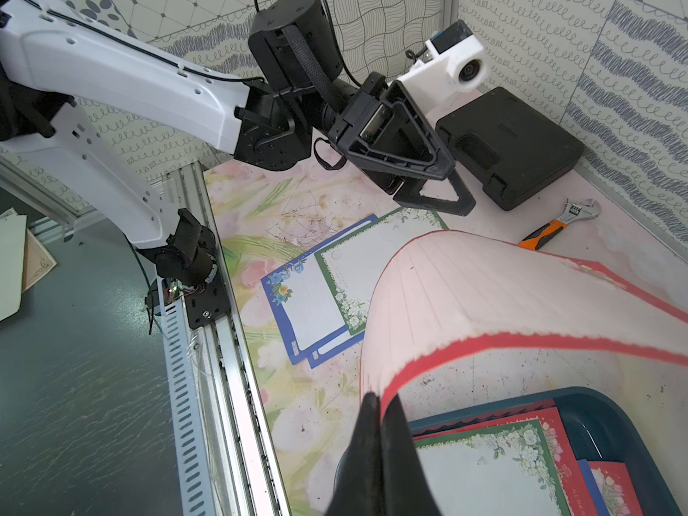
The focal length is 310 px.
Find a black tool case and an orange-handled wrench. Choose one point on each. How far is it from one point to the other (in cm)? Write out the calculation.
Black tool case: at (513, 149), depth ≈ 59.5 cm
Orange-handled wrench: at (554, 227), depth ≈ 55.7 cm
Gap across the image ≈ 15.1 cm
Depth gap = 59.5 − 55.7 = 3.8 cm
Total distance = √(gap across the image² + depth gap²) = √(15.1² + 3.8²) = 15.6 cm
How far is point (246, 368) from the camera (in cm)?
50.3
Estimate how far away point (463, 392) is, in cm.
45.3
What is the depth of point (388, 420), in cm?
8.0
